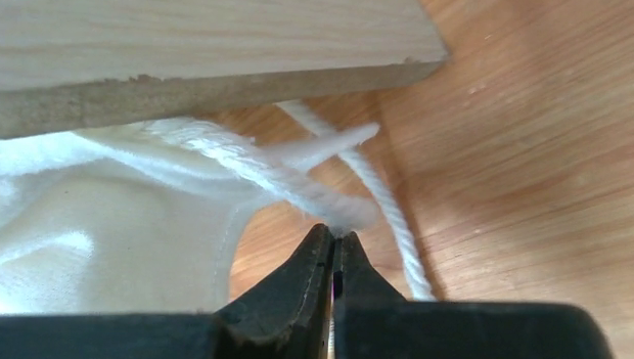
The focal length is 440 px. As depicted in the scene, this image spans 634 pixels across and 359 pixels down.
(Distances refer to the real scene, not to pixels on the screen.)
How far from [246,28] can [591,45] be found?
9.4 centimetres

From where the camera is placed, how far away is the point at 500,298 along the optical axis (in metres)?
0.149

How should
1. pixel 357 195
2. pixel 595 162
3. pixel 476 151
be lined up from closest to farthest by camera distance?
pixel 595 162
pixel 476 151
pixel 357 195

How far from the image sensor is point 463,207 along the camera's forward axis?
0.151 metres

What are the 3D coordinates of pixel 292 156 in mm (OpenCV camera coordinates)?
(-8, -8, 160)

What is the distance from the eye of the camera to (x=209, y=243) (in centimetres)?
14.1

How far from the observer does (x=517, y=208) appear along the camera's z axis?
0.138m

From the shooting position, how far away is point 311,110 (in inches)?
7.17

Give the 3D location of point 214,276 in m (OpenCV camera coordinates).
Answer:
(-0.033, 0.032, 0.145)

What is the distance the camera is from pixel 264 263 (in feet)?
0.774

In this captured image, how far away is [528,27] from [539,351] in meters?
0.119

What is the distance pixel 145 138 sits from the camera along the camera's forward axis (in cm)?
10.9

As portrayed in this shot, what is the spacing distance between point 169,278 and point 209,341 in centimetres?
10.2

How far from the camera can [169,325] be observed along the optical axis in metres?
0.034

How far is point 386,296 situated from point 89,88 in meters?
0.062

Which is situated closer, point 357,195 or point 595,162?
point 595,162

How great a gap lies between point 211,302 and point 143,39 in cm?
9.9

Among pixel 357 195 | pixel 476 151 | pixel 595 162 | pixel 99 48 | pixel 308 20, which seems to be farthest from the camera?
pixel 357 195

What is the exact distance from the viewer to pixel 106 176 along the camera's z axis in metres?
0.116

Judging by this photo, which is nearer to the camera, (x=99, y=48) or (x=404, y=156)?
(x=99, y=48)

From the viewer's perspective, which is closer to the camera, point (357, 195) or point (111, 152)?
point (111, 152)

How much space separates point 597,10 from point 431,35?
0.047 m

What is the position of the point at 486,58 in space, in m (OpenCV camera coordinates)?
(0.053, -0.038, 0.134)
